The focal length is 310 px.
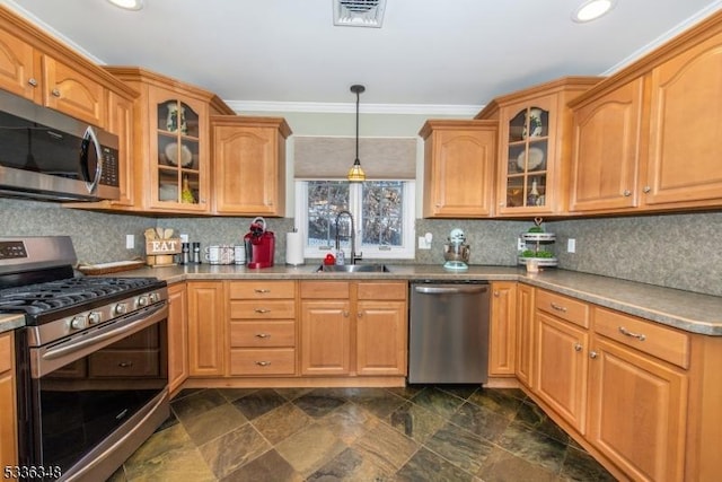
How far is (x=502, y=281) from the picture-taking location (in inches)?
92.7

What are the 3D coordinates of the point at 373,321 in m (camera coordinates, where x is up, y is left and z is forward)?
(-0.62, -0.10, 2.37)

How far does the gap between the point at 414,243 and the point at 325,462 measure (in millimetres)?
1958

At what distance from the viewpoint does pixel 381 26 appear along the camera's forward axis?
72.6 inches

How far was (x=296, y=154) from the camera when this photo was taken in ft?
9.74

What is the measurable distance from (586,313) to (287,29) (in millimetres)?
2410

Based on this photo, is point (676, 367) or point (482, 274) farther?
point (482, 274)

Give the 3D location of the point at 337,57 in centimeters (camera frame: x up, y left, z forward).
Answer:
(130, 16, 217)

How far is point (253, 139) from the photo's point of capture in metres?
2.60

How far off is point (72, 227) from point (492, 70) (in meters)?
3.19

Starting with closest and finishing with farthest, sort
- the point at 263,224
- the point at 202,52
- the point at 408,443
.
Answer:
the point at 408,443
the point at 202,52
the point at 263,224

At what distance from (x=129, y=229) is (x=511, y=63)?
330 centimetres

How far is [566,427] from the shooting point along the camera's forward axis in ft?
6.15

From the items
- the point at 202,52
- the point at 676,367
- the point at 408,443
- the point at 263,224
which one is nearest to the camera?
the point at 676,367

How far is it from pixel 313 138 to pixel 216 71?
36.9 inches

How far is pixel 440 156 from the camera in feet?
8.73

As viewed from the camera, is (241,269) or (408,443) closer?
(408,443)

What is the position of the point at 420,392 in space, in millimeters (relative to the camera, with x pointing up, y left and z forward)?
(-1153, -452, 2342)

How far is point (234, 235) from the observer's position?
295cm

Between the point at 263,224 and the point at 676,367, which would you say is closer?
the point at 676,367

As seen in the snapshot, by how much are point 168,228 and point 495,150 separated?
3.07m

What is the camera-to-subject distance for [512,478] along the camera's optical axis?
1.55 m

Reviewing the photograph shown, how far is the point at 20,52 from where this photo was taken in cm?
147
